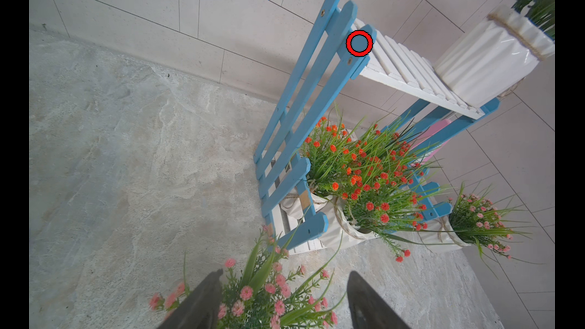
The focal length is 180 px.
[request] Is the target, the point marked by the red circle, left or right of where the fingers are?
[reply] right
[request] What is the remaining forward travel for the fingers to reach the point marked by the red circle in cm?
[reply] about 12.3 cm
